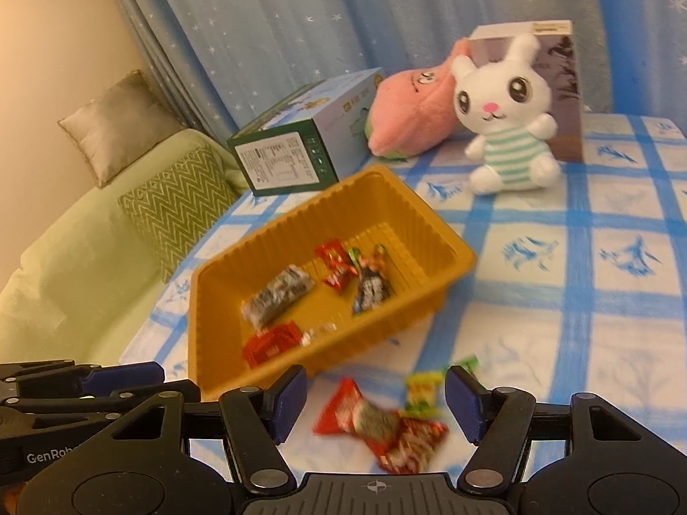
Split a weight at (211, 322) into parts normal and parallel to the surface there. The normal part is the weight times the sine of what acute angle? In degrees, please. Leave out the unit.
14
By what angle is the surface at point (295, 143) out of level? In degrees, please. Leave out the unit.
86
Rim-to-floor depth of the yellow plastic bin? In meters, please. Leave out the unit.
0.07
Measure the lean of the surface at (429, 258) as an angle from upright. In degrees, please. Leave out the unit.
16
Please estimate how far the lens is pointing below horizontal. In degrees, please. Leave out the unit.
37
